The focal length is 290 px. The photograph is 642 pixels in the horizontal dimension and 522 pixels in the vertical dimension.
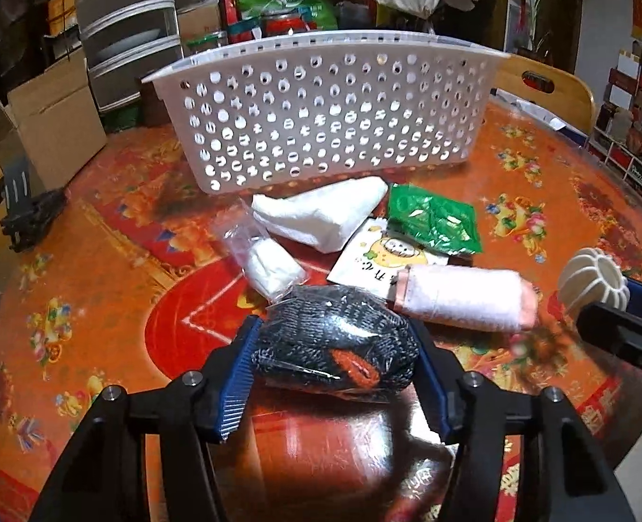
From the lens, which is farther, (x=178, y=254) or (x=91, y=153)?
(x=91, y=153)

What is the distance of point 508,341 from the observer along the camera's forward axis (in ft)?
0.456

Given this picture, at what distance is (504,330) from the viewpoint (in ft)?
0.415

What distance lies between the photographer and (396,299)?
0.143m

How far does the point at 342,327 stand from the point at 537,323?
13.5 cm

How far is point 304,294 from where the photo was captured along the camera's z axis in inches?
4.50

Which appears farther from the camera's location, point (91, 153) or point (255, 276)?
point (91, 153)

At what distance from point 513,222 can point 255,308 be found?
21.1 centimetres

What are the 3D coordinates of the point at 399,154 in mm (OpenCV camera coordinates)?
(69, -93, 239)

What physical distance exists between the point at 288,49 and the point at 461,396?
0.663ft

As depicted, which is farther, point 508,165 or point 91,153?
point 91,153

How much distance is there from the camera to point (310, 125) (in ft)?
0.648

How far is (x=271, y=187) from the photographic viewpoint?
255mm

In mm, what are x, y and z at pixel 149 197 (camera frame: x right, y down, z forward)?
(-186, -66, 271)

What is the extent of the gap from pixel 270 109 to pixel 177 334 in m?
0.162

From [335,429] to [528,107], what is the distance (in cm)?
83.8

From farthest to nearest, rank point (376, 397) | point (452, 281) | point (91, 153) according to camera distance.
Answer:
point (91, 153)
point (452, 281)
point (376, 397)

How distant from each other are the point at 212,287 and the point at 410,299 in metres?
0.126

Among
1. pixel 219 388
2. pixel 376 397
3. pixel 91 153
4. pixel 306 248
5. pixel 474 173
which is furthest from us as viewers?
pixel 91 153

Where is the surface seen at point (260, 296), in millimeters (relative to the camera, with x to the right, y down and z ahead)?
(-38, 22, 177)

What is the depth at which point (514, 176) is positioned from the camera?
0.250 metres

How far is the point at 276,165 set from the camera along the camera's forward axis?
228 mm

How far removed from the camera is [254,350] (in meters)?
0.103
